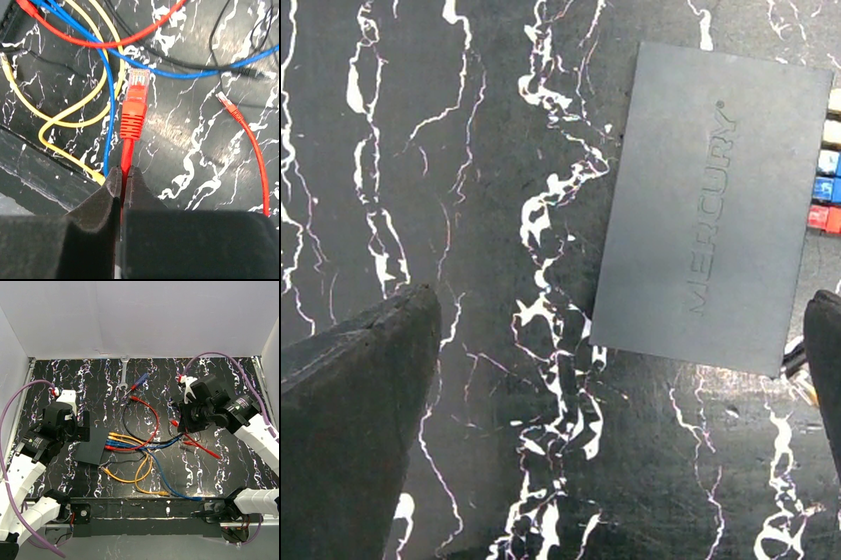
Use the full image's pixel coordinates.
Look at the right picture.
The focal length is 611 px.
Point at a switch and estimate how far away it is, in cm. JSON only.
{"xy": [664, 237], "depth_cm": 31.0}
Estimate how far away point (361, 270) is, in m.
0.34
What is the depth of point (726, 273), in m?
0.31
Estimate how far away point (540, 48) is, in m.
0.34
